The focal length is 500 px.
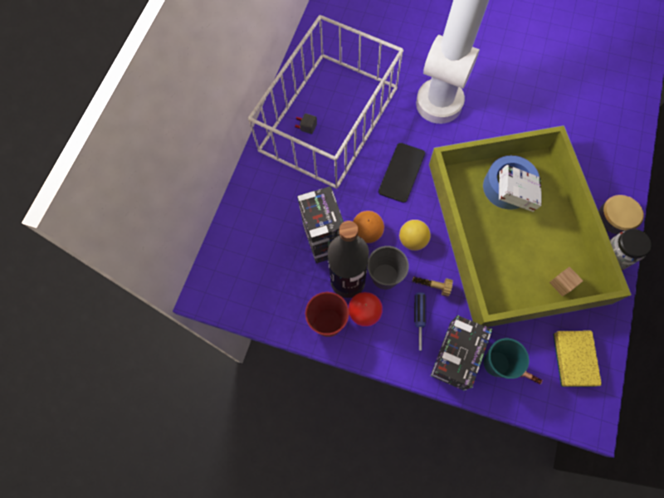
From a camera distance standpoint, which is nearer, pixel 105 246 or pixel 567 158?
pixel 105 246

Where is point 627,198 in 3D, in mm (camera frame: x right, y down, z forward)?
(654, -111, 1113)

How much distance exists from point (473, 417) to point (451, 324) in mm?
884

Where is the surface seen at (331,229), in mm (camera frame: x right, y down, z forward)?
(-1, -38, 970)

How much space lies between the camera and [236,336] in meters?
1.662

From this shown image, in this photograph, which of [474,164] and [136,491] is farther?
[136,491]

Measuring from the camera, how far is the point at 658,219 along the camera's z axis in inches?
58.56

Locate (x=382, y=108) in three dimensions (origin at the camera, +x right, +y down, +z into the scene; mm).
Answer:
(124, -347, 1243)

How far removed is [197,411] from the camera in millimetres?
1790

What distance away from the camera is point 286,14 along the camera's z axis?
124.1cm

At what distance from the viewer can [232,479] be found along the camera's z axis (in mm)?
1711

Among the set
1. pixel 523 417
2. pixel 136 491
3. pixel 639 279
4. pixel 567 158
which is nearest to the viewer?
pixel 523 417

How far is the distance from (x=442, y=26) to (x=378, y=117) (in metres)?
0.335

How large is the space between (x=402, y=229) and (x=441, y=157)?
187mm

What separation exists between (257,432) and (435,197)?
1087 millimetres

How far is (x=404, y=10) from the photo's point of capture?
1.355 metres

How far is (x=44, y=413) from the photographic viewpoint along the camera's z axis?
70.86 inches

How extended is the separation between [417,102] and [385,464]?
1.195 meters

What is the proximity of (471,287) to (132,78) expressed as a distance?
724 millimetres

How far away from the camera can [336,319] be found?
106.9 cm

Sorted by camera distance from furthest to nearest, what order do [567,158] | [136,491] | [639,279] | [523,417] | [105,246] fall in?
[136,491], [639,279], [567,158], [523,417], [105,246]

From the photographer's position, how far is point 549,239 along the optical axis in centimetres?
112.0

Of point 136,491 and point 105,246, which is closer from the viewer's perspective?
point 105,246
